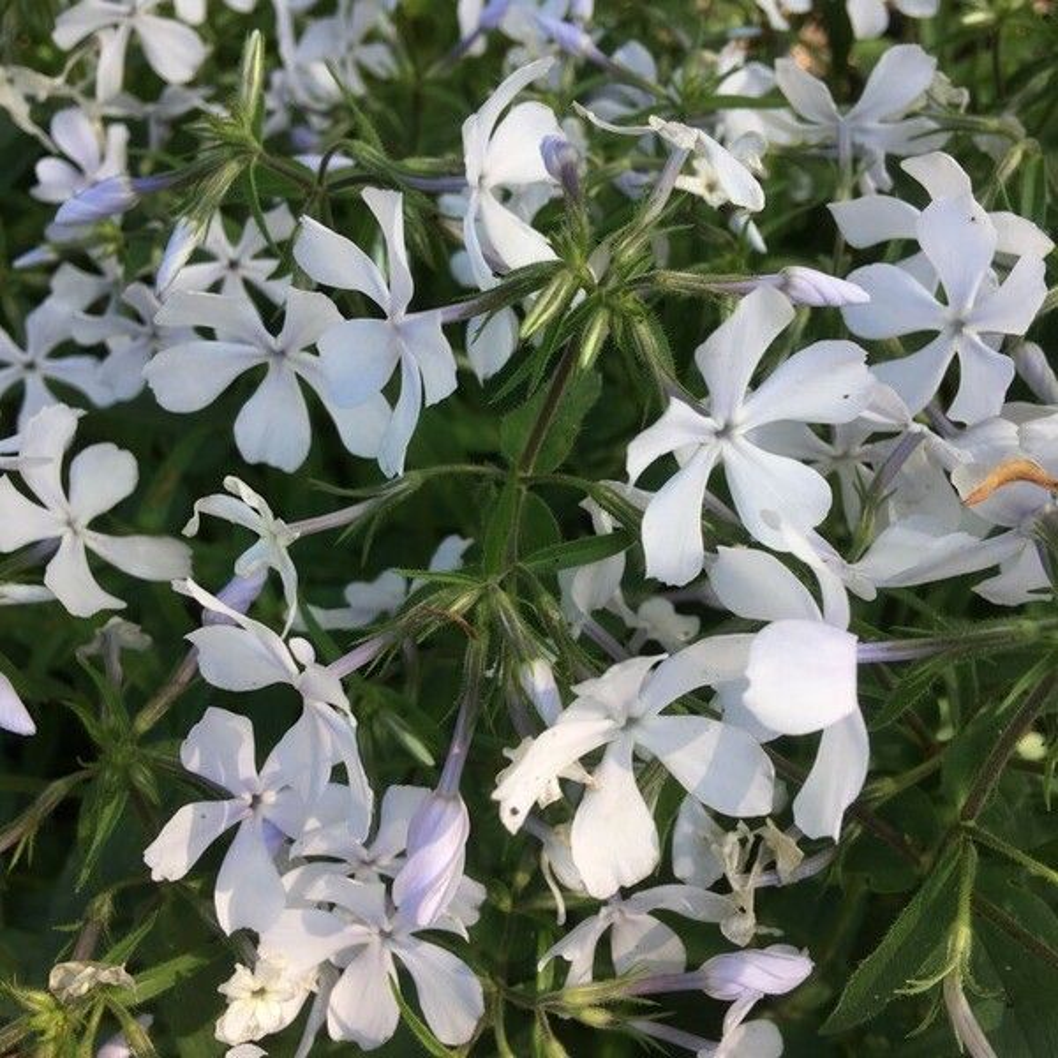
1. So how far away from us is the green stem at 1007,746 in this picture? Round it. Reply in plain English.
About 27 cm.
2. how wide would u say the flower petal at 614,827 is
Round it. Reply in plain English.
About 1 cm, judging by the image.
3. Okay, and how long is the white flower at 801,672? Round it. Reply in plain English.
Looks like 3 cm.
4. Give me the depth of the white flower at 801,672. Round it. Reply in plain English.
23 cm, roughly.
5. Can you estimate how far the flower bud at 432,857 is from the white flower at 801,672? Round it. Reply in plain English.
Around 5 cm.
